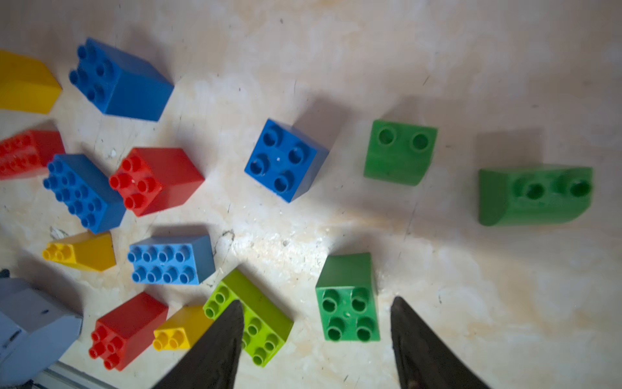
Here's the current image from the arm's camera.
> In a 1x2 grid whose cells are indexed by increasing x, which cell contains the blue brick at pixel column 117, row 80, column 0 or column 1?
column 0
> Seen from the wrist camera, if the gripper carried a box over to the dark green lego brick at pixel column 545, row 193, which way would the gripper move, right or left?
right
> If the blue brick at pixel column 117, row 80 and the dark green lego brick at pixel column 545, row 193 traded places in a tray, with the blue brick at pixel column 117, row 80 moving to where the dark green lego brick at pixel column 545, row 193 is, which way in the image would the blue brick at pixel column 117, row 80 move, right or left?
right
